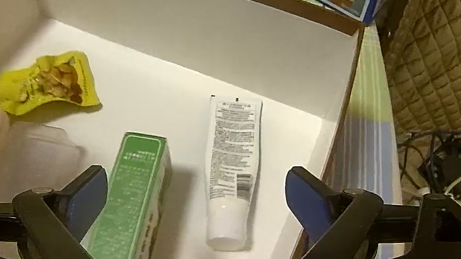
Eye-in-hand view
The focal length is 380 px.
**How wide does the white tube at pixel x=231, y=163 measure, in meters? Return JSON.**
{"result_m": 0.041}

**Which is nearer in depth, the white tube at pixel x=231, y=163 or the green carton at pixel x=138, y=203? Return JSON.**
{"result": "green carton"}

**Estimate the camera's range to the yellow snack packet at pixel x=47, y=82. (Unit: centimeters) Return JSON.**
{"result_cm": 33.8}

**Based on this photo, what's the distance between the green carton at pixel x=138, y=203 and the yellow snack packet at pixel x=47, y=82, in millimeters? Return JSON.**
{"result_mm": 172}

